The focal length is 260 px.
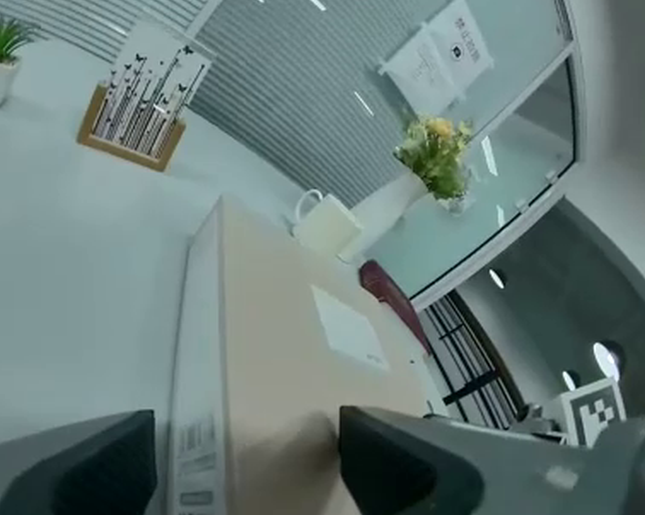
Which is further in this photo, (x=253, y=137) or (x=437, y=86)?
(x=437, y=86)

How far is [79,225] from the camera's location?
0.117m

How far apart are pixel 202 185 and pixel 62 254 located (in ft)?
0.733

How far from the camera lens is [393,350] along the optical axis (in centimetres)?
17.9

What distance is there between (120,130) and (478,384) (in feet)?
7.146

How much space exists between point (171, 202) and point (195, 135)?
0.925ft

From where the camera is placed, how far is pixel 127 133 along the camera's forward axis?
199mm

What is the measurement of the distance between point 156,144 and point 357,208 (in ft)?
1.355

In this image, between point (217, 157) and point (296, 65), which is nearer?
point (217, 157)

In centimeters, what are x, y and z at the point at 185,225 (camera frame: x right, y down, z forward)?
(-12.3, -3.2, 21.2)

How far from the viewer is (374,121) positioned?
95.2 centimetres

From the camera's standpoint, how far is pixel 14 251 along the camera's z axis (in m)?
0.072

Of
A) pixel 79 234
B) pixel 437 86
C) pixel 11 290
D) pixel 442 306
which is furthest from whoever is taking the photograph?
pixel 442 306

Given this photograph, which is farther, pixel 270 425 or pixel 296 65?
pixel 296 65

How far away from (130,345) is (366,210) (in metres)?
0.506

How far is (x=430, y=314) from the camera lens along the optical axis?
512.7cm

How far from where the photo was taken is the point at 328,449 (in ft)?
0.272

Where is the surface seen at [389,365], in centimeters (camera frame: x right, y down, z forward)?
(4.5, 6.8, 16.0)

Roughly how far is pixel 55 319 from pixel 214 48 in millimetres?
863

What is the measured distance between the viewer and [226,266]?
10.8cm

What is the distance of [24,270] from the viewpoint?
0.073 m

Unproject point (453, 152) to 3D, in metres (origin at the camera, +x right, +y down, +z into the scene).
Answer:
(0.244, -0.191, 0.465)

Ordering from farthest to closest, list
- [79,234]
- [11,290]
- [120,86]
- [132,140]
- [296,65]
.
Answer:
[296,65]
[132,140]
[120,86]
[79,234]
[11,290]
